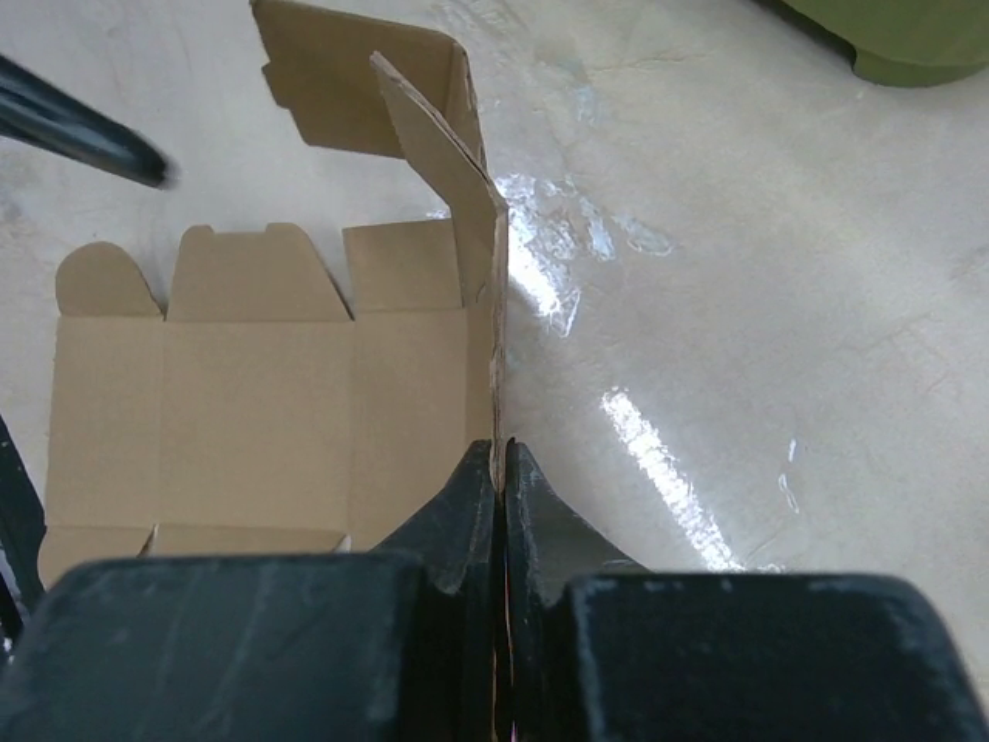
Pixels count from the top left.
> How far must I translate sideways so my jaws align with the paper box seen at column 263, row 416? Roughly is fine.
Best guess: 11cm left.
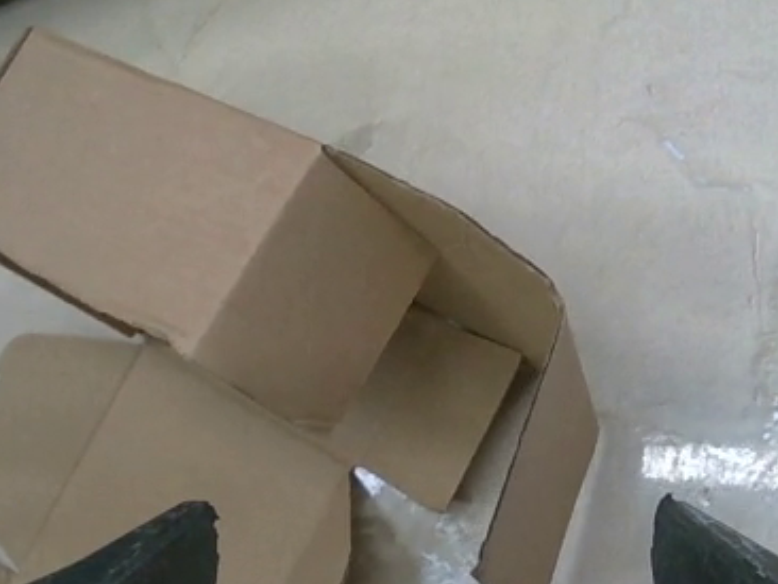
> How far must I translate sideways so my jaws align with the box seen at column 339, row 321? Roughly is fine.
Best guess: 2cm left.
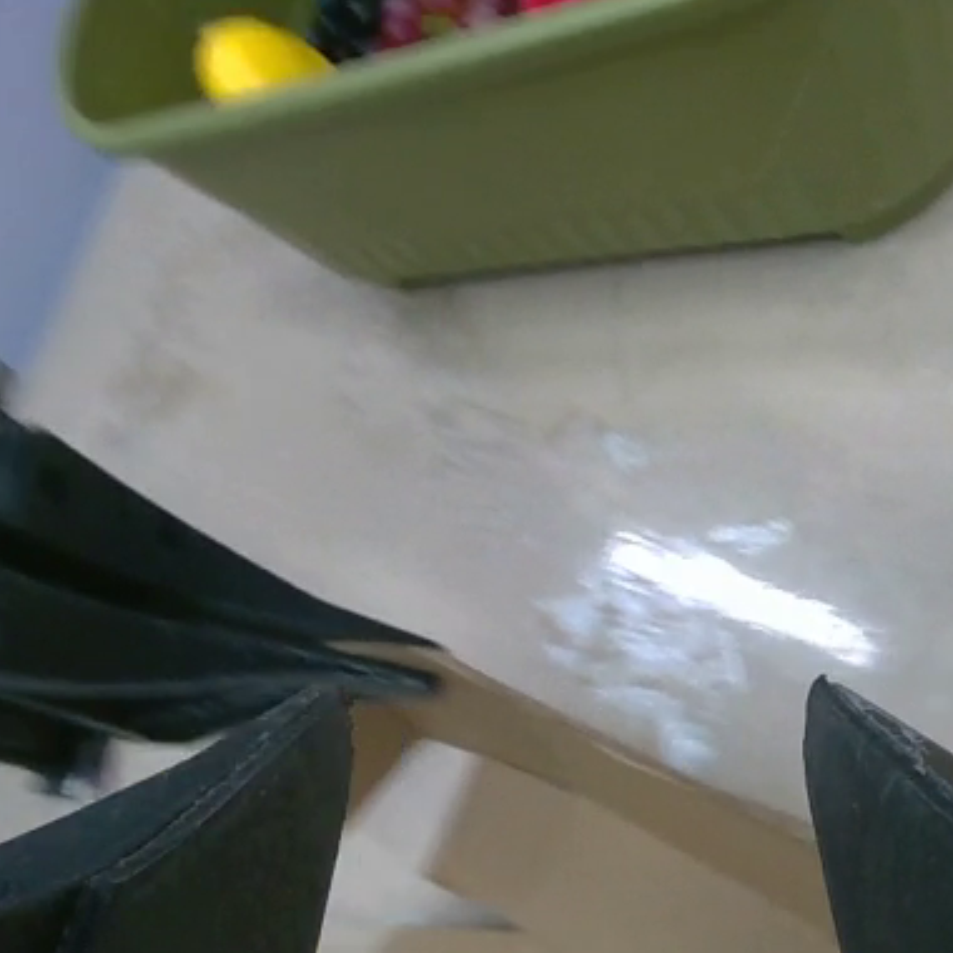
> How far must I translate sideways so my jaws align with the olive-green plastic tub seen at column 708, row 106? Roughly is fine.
Best guess: 4cm right.
